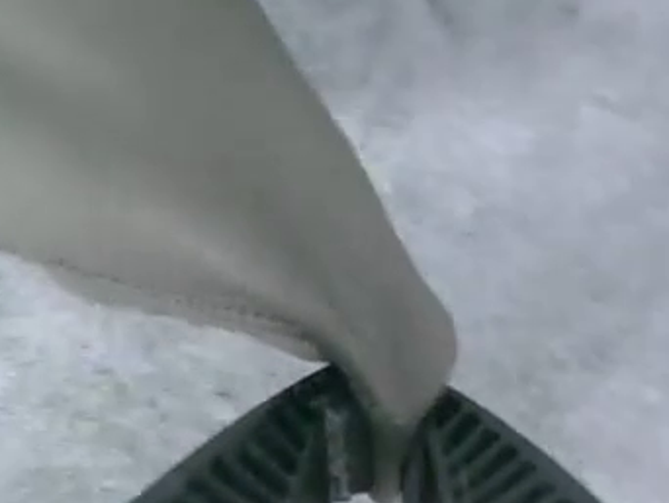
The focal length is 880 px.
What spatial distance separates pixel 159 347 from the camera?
259 millimetres

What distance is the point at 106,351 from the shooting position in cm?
25.9

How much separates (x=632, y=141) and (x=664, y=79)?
0.064ft

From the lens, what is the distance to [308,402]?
12.7 cm

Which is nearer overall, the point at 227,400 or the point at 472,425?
the point at 472,425

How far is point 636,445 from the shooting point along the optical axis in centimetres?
27.3

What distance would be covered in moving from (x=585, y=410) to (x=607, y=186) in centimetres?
7.1

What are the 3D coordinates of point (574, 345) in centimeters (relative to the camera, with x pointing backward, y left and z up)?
(-26.3, -7.3, -2.9)

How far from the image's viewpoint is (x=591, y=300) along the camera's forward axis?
0.853ft

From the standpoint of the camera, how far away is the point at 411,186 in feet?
0.817

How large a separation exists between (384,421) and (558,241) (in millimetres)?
143

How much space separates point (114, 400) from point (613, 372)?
5.85 inches

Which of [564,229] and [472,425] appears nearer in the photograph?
[472,425]

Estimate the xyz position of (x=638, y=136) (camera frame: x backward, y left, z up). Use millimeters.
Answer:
(-247, -88, 34)

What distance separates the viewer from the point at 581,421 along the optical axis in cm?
27.0

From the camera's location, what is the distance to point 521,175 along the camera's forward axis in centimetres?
24.9

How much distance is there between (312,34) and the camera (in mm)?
238

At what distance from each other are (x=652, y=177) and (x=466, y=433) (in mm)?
159

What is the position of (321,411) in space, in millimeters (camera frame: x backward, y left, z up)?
(-125, 2, -23)

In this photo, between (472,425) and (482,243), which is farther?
(482,243)

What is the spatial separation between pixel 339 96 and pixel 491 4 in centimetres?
4.9
